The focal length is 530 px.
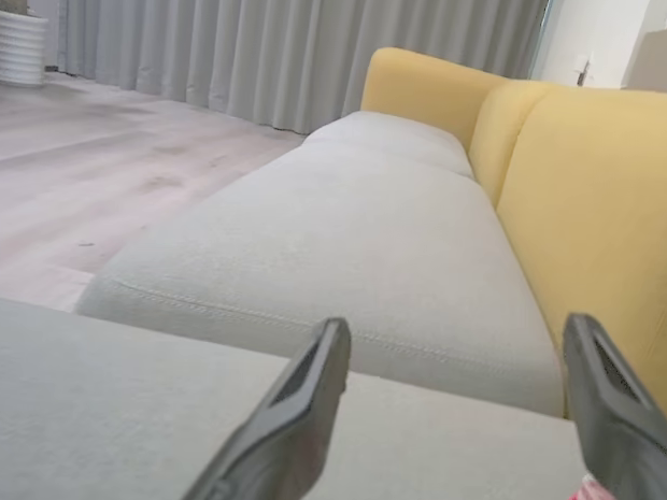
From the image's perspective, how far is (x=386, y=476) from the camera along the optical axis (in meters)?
0.31

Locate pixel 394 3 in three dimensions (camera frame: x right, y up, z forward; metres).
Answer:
(0.383, 1.516, 3.369)

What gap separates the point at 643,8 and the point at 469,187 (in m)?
0.85

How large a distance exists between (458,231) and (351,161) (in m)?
0.43

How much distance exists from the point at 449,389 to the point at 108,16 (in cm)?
386.4

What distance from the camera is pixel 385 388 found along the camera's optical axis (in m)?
0.43

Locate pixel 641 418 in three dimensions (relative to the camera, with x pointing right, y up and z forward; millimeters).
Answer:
(44, -25, 69)

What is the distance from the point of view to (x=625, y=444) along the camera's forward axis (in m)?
0.07

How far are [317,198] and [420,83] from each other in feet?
6.36

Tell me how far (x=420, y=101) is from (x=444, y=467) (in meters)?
2.52

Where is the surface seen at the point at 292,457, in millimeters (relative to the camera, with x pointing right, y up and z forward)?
(-6, -31, 80)

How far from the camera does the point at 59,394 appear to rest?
13.67 inches

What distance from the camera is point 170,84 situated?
380.4 centimetres

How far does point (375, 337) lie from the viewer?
57.8cm

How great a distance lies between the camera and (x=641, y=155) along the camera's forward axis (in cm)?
61.5

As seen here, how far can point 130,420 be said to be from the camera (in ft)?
1.09

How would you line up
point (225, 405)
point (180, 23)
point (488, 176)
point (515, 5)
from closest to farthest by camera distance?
point (225, 405)
point (488, 176)
point (515, 5)
point (180, 23)

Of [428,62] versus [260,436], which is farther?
[428,62]

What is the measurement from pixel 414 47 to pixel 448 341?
125.41 inches

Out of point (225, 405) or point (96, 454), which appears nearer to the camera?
point (96, 454)

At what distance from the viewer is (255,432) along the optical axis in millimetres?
83

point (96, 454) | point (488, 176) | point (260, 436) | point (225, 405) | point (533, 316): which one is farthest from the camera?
point (488, 176)
